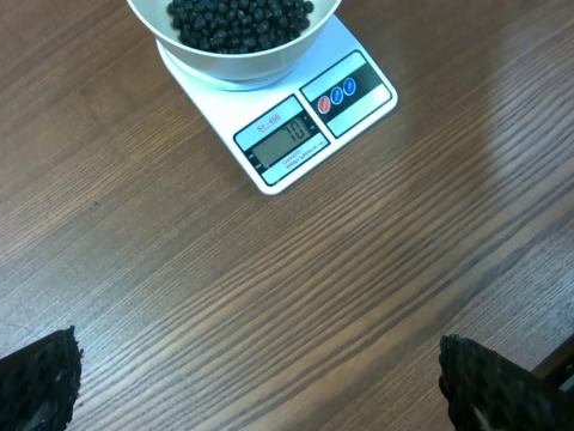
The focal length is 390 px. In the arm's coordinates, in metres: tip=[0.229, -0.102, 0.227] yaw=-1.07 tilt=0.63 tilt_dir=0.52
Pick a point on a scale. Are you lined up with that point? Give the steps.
Scale: at (285, 119)
Going straight down, the gripper lands at: (273, 306)
Offset right in the image: about 0.010 m
Offset up in the image: about 0.158 m
Image right, in the arm's axes = (cos(yaw), sin(yaw)) = (cos(-1.07), sin(-1.07)) = (0.480, -0.877)
Image up, in the arm's axes = (-sin(yaw), cos(yaw)) = (0.877, 0.480)
Move = offset right * image right + offset up * image up = 0.010 * (0.480, -0.877) + 0.158 * (0.877, 0.480) = (0.143, 0.067) m
Target = tip + move = (0.229, -0.102) + (0.143, 0.067) = (0.372, -0.035) m
Distance to move = sqrt(0.143^2 + 0.067^2) = 0.158 m
Lined up (within 0.02 m)? 0.158 >= 0.02, so no
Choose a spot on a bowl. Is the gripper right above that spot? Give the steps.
Bowl: at (258, 65)
Going straight down, the gripper lands at: (273, 306)
Offset right in the image: about -0.010 m
Offset up in the image: about 0.170 m
Image right, in the arm's axes = (cos(yaw), sin(yaw)) = (cos(-1.07), sin(-1.07)) = (0.480, -0.877)
Image up, in the arm's axes = (-sin(yaw), cos(yaw)) = (0.877, 0.480)
Move = offset right * image right + offset up * image up = -0.010 * (0.480, -0.877) + 0.170 * (0.877, 0.480) = (0.144, 0.090) m
Target = tip + move = (0.229, -0.102) + (0.144, 0.090) = (0.373, -0.012) m
Distance to move = sqrt(0.144^2 + 0.090^2) = 0.170 m
Lined up (within 0.02 m)? 0.170 >= 0.02, so no
